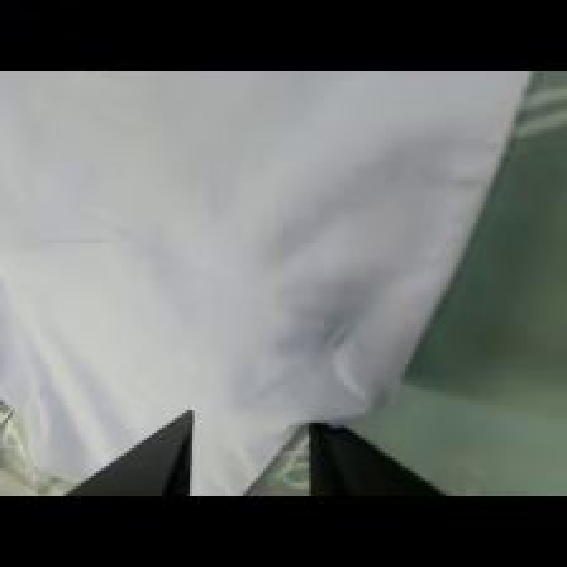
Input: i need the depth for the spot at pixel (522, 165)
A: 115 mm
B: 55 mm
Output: A
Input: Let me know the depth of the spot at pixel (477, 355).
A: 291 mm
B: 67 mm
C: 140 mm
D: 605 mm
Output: C
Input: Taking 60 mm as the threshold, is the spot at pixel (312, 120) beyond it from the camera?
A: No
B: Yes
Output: B
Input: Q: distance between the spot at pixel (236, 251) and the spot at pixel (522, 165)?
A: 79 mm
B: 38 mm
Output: A
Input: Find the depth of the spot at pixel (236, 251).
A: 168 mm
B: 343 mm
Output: A
